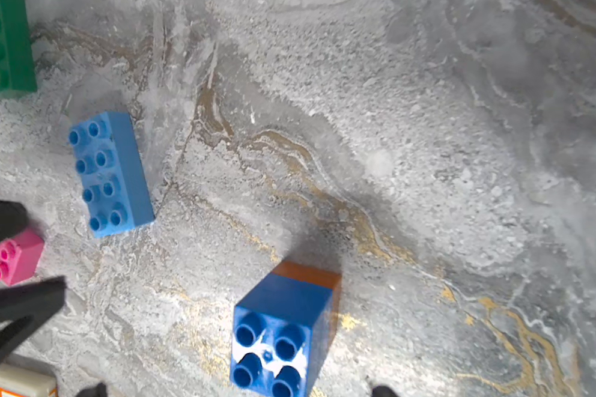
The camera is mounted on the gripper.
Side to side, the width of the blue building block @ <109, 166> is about 3.6 centimetres.
